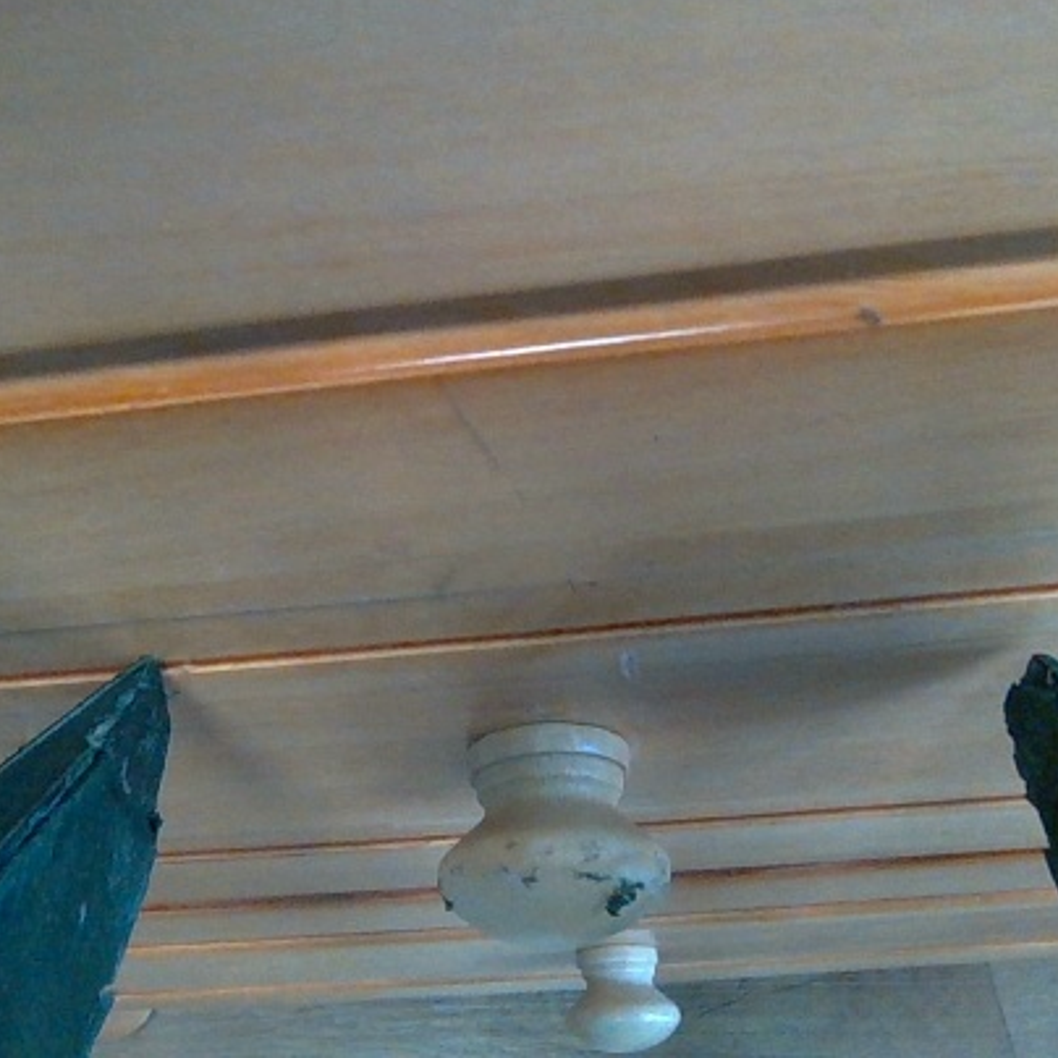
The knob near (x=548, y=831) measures 2.0 centimetres across.
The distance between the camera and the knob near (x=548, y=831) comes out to 10.4 centimetres.
